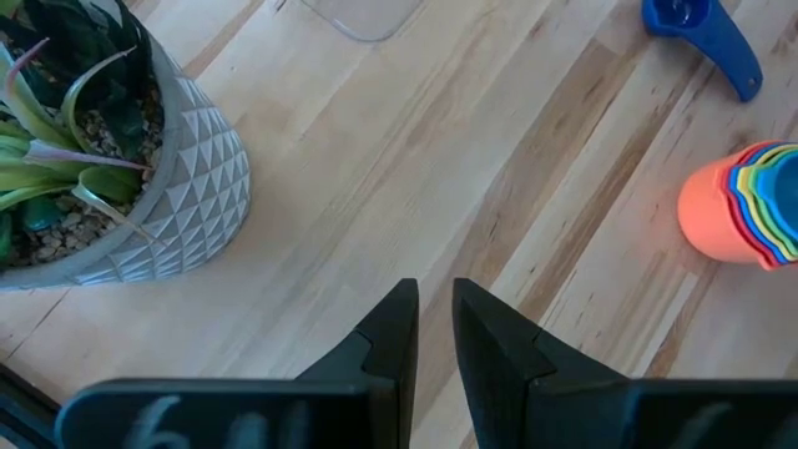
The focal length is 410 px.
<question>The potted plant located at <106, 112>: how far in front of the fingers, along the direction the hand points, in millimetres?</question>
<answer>66</answer>
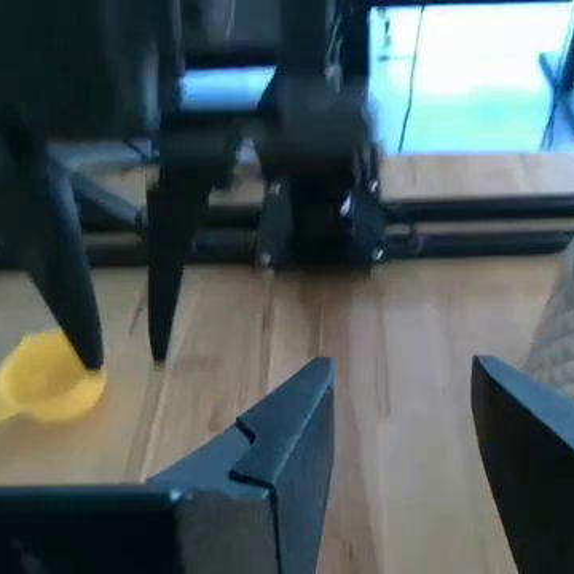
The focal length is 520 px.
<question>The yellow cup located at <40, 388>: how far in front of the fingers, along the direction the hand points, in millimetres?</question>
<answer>254</answer>
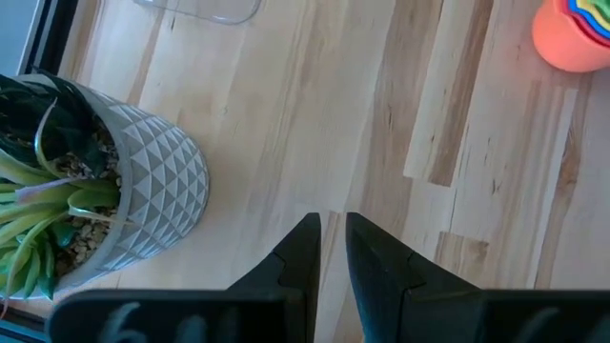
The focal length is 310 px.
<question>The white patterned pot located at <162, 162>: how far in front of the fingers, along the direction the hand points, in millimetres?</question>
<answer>102</answer>
